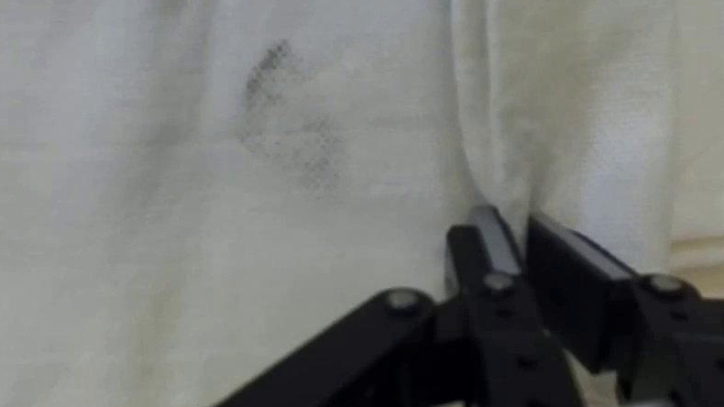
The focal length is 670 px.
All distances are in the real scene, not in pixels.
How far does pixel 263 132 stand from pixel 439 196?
0.157ft

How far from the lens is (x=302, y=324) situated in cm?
17.5

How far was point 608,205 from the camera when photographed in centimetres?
16.1

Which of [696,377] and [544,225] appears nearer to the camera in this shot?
[696,377]

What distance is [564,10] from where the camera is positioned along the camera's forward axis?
157mm

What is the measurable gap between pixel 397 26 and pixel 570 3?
0.042m

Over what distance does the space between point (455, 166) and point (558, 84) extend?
0.108 ft

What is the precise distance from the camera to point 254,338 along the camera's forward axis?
0.579 feet

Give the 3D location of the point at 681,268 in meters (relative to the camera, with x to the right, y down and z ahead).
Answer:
(0.084, 0.017, 0.174)

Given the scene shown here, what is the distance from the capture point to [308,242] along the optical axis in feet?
0.570

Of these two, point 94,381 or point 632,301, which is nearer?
point 632,301

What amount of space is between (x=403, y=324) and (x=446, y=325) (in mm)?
13

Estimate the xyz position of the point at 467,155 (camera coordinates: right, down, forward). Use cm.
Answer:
(2.7, -1.2, 16.8)

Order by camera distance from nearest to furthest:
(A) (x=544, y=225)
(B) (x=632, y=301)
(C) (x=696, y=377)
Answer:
(C) (x=696, y=377), (B) (x=632, y=301), (A) (x=544, y=225)

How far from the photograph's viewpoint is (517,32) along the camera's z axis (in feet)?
0.513

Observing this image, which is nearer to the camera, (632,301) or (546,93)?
(632,301)

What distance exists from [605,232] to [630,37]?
4.8 centimetres

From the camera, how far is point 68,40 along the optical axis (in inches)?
6.54

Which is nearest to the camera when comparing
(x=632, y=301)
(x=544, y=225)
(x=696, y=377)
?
(x=696, y=377)

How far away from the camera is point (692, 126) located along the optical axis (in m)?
0.176

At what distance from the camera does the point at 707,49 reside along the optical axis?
17.5 cm

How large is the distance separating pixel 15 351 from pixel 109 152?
0.057m

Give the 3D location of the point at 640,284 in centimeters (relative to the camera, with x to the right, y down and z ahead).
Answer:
(5.5, 1.6, 13.0)
